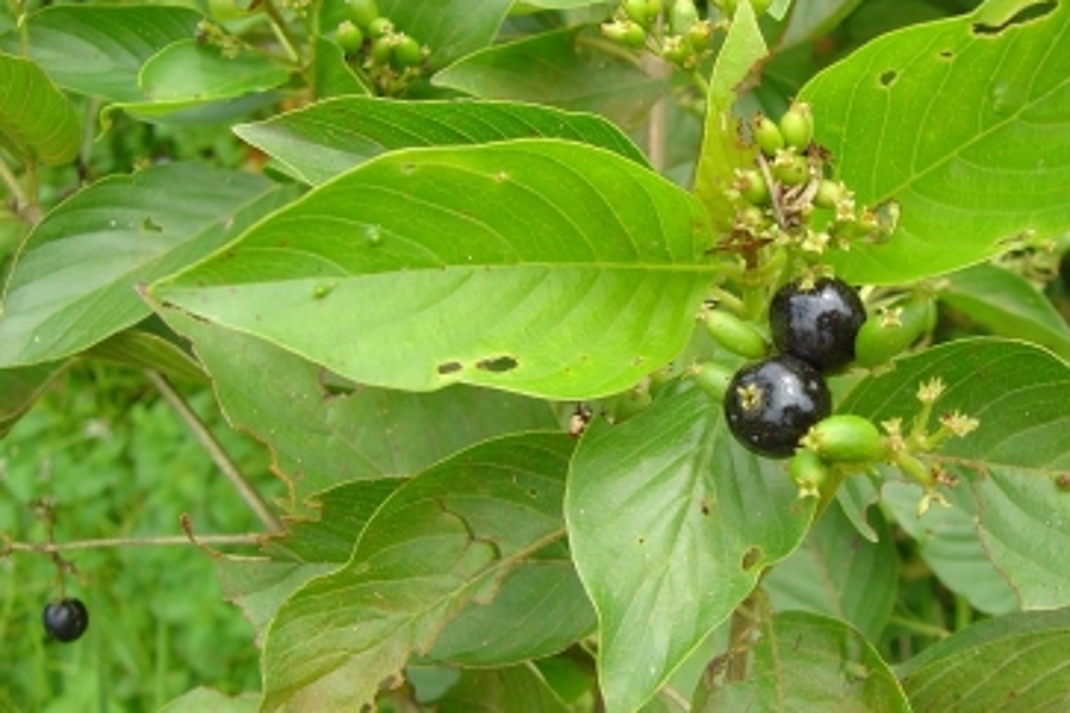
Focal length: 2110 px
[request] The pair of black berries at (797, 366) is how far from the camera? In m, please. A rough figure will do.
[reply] Approximately 0.22 m.
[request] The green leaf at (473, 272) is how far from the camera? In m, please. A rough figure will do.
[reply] Approximately 0.21 m.
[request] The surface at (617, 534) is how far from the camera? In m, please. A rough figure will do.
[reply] Approximately 0.22 m.
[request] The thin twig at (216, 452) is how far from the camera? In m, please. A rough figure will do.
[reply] Approximately 0.28 m.
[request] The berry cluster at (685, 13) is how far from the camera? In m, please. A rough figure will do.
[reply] Approximately 0.24 m.
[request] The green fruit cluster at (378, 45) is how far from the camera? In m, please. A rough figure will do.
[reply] Approximately 0.26 m.
